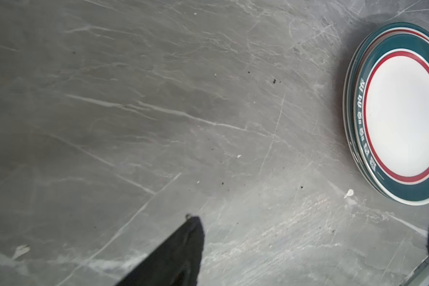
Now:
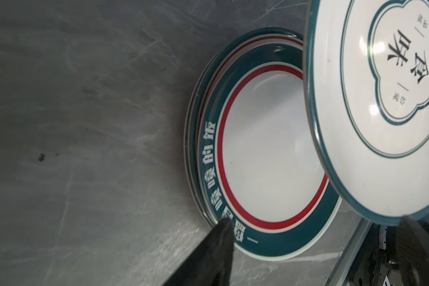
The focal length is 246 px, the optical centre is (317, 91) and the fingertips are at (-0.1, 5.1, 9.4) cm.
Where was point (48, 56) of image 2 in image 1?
[282, 26]
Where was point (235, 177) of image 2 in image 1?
[372, 127]
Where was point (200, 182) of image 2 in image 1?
[354, 118]
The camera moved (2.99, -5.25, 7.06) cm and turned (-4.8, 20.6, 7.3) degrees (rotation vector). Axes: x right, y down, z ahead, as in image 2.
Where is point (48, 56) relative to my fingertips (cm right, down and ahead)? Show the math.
In image 1: (282, 26)
Lens distortion: small
Without the rotation = (282, 26) rotated by (4.8, -20.6, -7.3) degrees = (169, 5)
Parallax in x = 169 - 48 = 121 px
Pixels from centre = 169 - 317 = -148 px
Depth = (focal length * move right - pixels from centre * move ahead) / parallax = (246 * 2.99 - (-148) * 7.06) / 121 = (735.54 - (-1044.88)) / 121 = 1780.42 / 121 = 14.7 cm
Right of the camera: about -16.2 cm
Down from the camera: about -1.9 cm
Offset = (right, down, depth) - fingertips = (-16.2, -1.9, 14.7) - (-0.1, 5.1, 9.4) = (-16.1, -7.0, 5.3) cm
Between the fingers? no
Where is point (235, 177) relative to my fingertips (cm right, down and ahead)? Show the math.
In image 1: (372, 127)
Lens distortion: small
Without the rotation = (372, 127) rotated by (4.8, -20.6, -7.3) degrees = (285, 104)
Parallax in y = 104 - 177 = -73 px
Pixels from centre = 104 - 91 = 13 px
Depth = (focal length * move down - pixels from centre * move ahead) / parallax = (246 * (-5.25) - 13 * 7.06) / (-73) = (-1291.5 - 91.78) / (-73) = -1383.28 / (-73) = 18.9 cm
Right of the camera: about -6.3 cm
Down from the camera: about 6.2 cm
Offset = (right, down, depth) - fingertips = (-6.3, 6.2, 18.9) - (-0.1, 5.1, 9.4) = (-6.2, 1.1, 9.5) cm
Between the fingers? no
